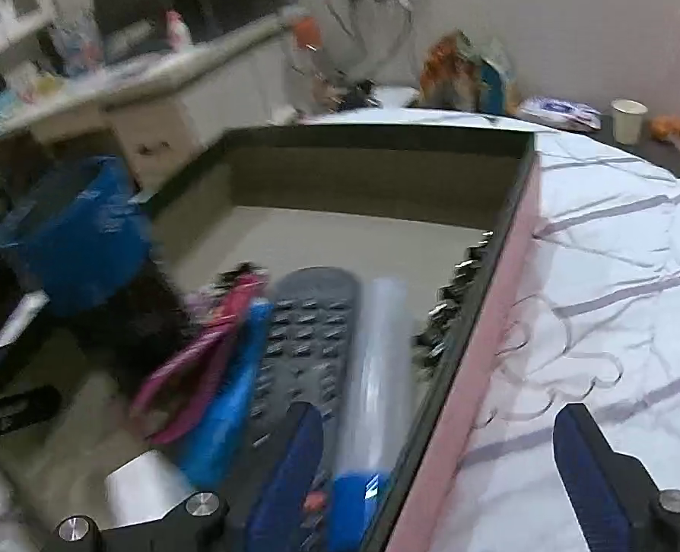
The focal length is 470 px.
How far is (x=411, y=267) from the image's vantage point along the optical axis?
0.26 meters

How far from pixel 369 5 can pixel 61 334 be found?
113.8cm

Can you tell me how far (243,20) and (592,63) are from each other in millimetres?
851

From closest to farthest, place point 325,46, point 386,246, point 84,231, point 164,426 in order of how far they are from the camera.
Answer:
point 84,231 < point 164,426 < point 386,246 < point 325,46

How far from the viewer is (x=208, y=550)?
0.07m

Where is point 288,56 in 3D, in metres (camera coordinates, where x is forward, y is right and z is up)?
(1.168, -0.160, 0.586)

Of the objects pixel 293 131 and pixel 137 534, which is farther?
pixel 293 131

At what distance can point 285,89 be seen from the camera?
3.895 feet

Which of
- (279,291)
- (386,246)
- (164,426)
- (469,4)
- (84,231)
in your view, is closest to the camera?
(84,231)

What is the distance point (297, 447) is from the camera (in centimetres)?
9.6

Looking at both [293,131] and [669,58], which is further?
[669,58]

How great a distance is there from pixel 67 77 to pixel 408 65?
160.8 centimetres

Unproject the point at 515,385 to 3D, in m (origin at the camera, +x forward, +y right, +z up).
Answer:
(0.186, 0.073, -0.047)

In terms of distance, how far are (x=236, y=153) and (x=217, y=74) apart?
78.4cm

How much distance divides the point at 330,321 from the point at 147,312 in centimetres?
8.3

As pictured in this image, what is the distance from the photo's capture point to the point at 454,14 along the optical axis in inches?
39.33

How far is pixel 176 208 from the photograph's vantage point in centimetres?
30.7

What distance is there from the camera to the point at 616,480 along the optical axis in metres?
0.07

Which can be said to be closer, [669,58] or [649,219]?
[649,219]

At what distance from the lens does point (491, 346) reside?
188 millimetres

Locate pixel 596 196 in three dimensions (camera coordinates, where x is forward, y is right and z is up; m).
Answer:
(0.264, 0.161, 0.053)

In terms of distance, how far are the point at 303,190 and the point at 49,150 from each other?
2221mm

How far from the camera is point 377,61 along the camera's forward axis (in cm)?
119.2
